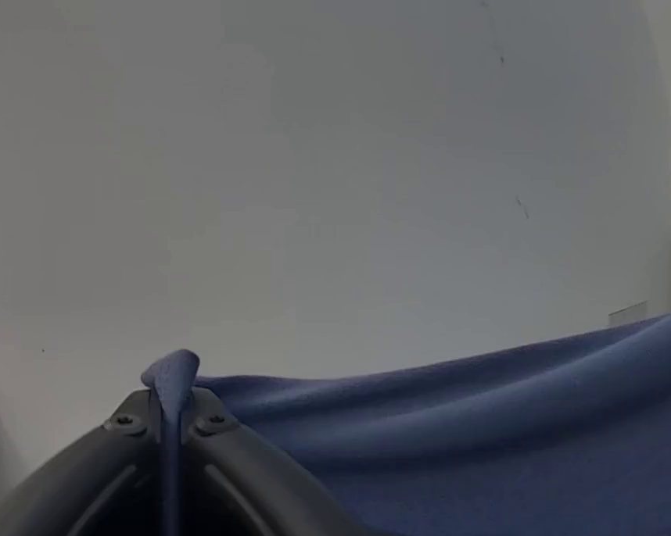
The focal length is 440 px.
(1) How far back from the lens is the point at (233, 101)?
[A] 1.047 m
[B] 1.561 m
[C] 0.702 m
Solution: A
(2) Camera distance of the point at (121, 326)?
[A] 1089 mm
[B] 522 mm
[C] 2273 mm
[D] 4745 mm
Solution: A
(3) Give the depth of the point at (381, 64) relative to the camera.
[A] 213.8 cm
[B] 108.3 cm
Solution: B
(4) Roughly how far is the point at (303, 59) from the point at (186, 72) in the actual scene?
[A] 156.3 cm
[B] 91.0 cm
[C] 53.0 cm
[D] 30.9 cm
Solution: D
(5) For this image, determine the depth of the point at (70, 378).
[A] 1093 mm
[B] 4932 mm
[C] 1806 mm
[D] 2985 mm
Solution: A
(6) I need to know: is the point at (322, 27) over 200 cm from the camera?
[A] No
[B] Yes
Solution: A
